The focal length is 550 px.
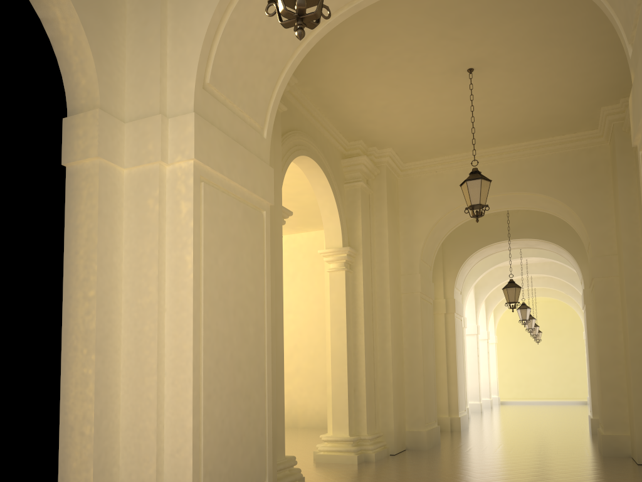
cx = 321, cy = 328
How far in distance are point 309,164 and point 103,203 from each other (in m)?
5.93

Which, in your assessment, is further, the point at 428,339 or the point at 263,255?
the point at 428,339

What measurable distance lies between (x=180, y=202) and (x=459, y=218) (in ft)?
31.9

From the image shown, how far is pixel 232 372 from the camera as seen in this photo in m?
5.27

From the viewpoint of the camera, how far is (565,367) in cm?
3560

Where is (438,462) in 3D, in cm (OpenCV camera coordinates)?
(225, 255, 1051)

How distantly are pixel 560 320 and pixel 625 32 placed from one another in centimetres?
3399

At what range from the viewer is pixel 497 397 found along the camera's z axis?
105 feet

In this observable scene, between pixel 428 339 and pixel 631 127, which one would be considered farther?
pixel 428 339

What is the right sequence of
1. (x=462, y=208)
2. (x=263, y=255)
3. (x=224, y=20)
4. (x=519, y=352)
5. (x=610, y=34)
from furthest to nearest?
(x=519, y=352) → (x=462, y=208) → (x=610, y=34) → (x=263, y=255) → (x=224, y=20)

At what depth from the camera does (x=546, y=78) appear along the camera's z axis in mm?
9250

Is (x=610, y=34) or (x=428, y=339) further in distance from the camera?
(x=428, y=339)

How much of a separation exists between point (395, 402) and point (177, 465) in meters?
7.68

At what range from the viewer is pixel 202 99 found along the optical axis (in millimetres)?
5045

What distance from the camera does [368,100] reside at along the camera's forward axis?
989cm

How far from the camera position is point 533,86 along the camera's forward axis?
950 cm

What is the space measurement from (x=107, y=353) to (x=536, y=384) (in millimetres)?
35505

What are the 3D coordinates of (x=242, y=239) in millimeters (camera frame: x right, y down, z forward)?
(-794, -907, 5586)

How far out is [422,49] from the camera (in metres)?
8.37

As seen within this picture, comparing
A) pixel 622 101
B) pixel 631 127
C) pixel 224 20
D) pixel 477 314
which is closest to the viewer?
pixel 631 127

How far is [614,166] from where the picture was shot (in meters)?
10.6

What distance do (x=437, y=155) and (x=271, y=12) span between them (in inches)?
304

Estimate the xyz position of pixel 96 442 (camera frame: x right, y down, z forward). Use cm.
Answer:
(-188, 95, 460)
